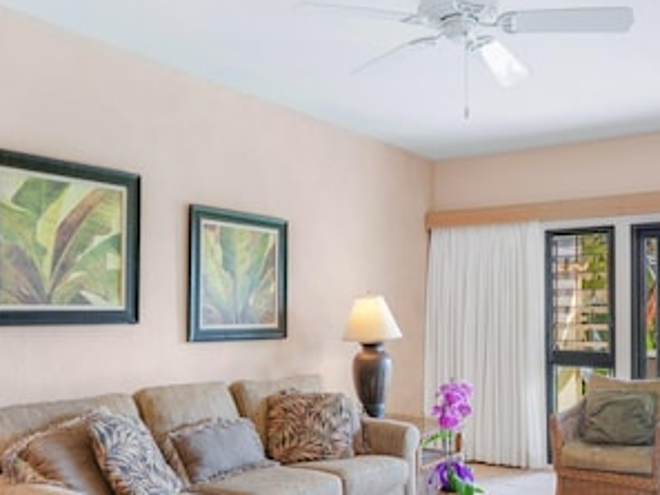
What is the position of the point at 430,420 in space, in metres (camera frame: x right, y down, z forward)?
(0.75, 1.30, 4.51)

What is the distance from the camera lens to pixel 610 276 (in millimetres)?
4851

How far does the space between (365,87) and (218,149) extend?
0.99 metres

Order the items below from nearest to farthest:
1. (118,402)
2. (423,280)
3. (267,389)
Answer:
(118,402)
(267,389)
(423,280)

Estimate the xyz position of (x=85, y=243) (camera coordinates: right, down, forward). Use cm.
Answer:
(-121, 0, 344)

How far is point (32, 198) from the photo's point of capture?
129 inches

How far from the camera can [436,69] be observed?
12.3ft

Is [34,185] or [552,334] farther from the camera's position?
[552,334]

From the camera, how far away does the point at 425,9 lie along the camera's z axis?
2.72 m

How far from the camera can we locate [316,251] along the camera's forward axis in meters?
4.72

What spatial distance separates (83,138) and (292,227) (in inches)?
58.4

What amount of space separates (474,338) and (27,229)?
3.56 metres

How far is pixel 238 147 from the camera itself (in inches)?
168

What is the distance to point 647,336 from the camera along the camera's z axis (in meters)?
4.65

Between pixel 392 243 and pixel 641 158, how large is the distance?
2.11m

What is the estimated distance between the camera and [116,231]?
3.57 meters

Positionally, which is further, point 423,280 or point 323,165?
point 423,280

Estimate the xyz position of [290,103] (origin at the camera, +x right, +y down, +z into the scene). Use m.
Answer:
(-0.23, -0.94, 4.50)

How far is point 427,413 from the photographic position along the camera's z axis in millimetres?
5454

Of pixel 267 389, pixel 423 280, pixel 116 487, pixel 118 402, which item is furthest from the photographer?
pixel 423 280

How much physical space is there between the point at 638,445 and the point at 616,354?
1.01 m

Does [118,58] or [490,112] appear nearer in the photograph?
[118,58]

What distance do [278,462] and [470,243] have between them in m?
2.87
